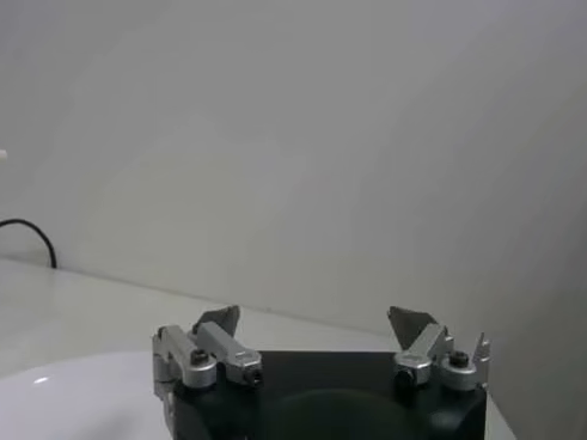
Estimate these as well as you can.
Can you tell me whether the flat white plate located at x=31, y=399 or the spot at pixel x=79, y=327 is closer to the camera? flat white plate located at x=31, y=399
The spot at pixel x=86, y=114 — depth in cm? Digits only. 59.8
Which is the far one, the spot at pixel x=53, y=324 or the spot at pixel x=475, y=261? spot at pixel x=475, y=261
